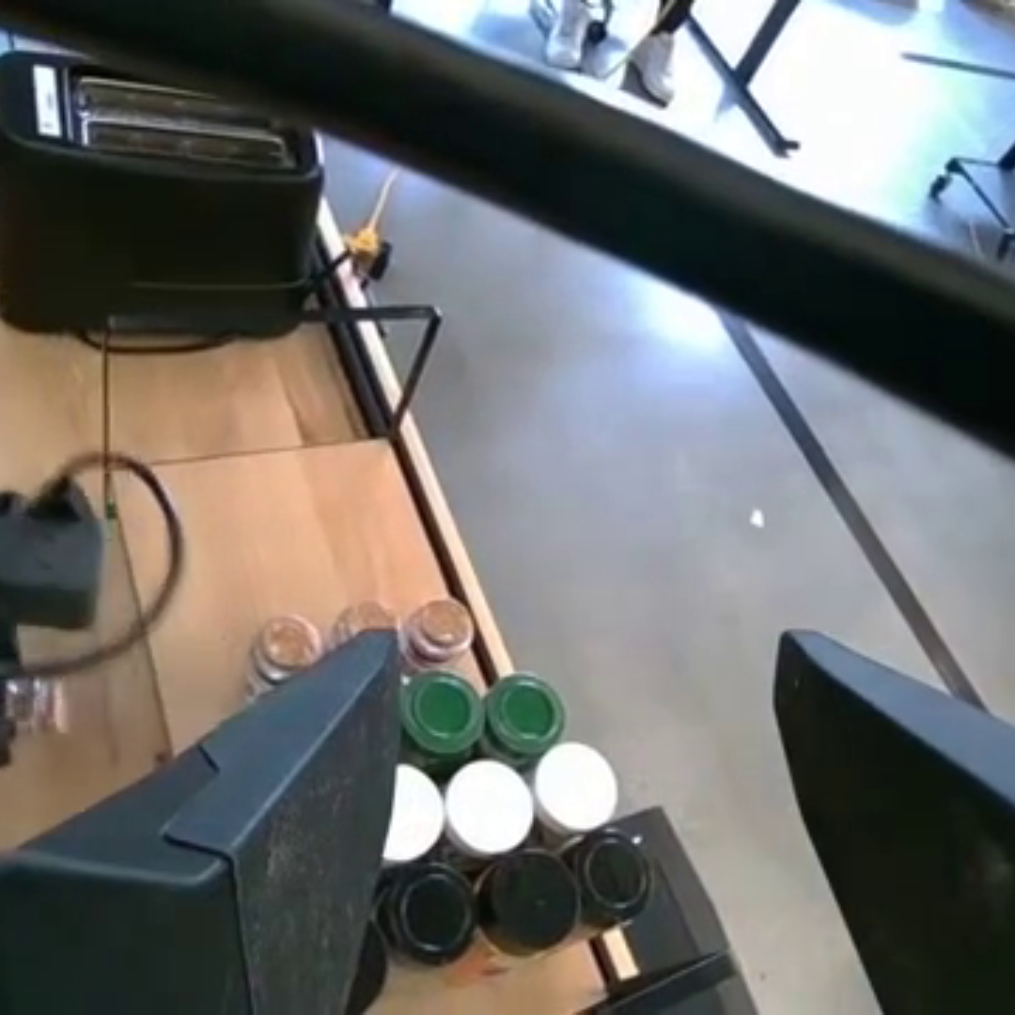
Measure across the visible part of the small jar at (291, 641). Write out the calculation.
Physical size ≈ 4.1 cm
Edges: (251, 667), (315, 626)
Size in the image = √((315 - 251)² + (667 - 626)²) = 76 px
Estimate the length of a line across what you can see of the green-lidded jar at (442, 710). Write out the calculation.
Physical size ≈ 5.2 cm
Edges: (442, 672), (442, 776)
Size in the image = 776 - 672 = 104 px
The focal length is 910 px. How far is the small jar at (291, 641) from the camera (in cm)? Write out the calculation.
Distance from the camera = focal length · physical size / size in the image = 910 · 4.1 / 76 = 49.1 cm
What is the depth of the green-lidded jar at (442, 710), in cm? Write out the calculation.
Distance from the camera = focal length · physical size / size in the image = 910 · 5.2 / 104 = 45.5 cm
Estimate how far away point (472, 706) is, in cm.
46.9
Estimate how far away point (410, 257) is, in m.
2.142
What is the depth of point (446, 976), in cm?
48.7
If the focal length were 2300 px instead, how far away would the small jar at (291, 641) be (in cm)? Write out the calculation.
Distance from the camera = focal length · physical size / size in the image = 2300 · 4.1 / 76 = 124.1 cm
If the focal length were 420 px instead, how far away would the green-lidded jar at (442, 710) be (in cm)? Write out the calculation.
Distance from the camera = focal length · physical size / size in the image = 420 · 5.2 / 104 = 21.0 cm
